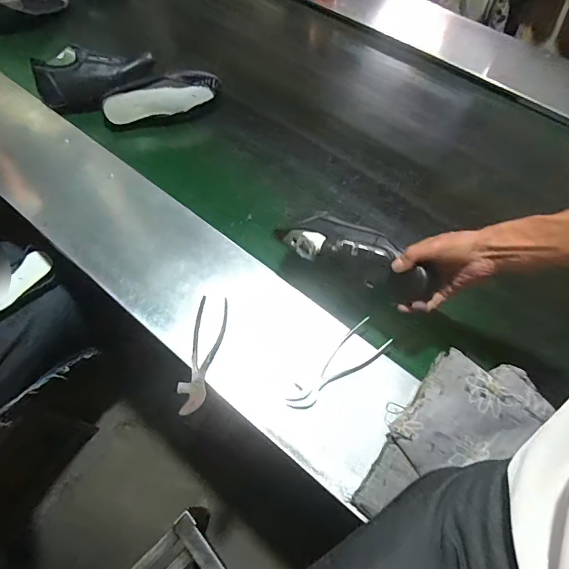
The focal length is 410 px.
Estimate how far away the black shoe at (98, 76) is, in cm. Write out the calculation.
Edge pixels: (38, 93), (152, 55)
Physical size across the line of sight ≈ 28.6 cm
Size in the image = √((152 − 38)² + (93 − 55)²) = 120 px
Depth = focal length × physical size ÷ size in the image = 410 × 28.6 ÷ 120 = 97.7 cm
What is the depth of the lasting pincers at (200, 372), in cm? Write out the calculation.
Edge pixels: (224, 297), (192, 413)
Physical size across the line of sight ≈ 19.5 cm
Size in the image = √((224 − 192)² + (413 − 297)²) = 120 px
Depth = focal length × physical size ÷ size in the image = 410 × 19.5 ÷ 120 = 66.6 cm
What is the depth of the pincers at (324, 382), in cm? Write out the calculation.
Edge pixels: (370, 318), (285, 403)
Physical size across the line of sight ≈ 19.1 cm
Size in the image = √((370 − 285)² + (403 − 318)²) = 120 px
Depth = focal length × physical size ÷ size in the image = 410 × 19.1 ÷ 120 = 65.3 cm
